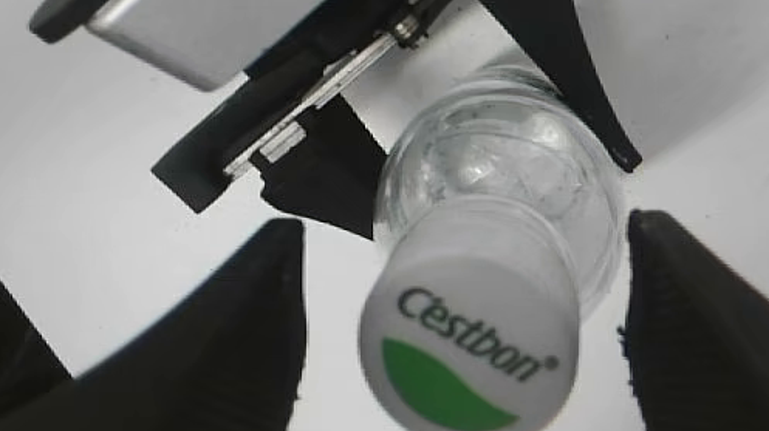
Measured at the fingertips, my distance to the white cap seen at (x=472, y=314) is 1.5 centimeters.
